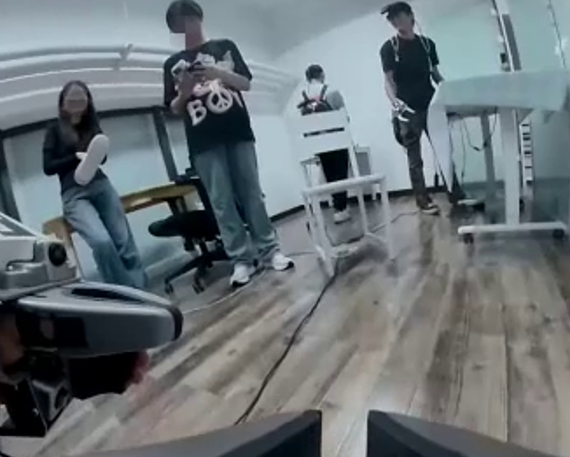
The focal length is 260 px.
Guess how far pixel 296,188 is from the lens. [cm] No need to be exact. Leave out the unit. 433
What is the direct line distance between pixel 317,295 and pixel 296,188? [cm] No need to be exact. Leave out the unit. 338
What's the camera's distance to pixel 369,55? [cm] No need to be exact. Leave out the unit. 305
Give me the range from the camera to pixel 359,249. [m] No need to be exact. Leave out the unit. 1.52
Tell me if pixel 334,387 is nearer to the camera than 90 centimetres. Yes
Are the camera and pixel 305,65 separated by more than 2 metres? Yes
